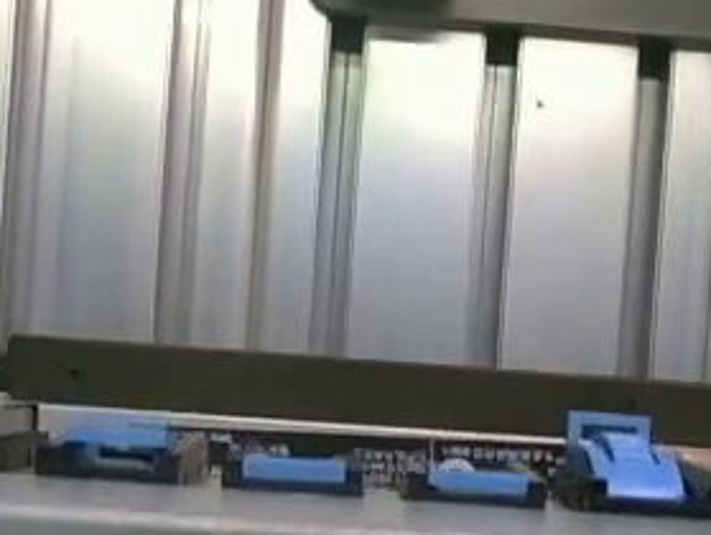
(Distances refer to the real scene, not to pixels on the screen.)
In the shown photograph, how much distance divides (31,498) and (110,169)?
0.178m

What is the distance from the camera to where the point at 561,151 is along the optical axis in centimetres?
26.2

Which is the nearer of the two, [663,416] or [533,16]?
[663,416]

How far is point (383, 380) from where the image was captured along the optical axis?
0.241 meters

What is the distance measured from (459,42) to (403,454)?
10.7cm

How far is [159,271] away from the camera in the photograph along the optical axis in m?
0.259

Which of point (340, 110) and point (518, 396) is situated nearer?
point (518, 396)

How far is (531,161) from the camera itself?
26.1cm

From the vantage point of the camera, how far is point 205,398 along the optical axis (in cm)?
24.0

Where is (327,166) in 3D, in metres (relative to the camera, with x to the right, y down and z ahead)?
(-0.007, -0.025, 0.261)

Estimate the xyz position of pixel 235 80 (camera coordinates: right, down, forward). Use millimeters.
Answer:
(-30, -46, 264)

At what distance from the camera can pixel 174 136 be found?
26.2cm

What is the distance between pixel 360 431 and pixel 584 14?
120 millimetres

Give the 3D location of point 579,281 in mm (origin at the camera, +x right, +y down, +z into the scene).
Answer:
(58, 4, 258)

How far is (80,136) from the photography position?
0.262m

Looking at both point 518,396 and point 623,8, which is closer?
point 518,396

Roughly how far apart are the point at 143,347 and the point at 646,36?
5.82 inches

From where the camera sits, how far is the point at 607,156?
261mm

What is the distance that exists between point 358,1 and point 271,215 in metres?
0.057

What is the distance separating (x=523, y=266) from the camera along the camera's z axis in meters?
0.258

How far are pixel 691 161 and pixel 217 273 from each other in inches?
4.94
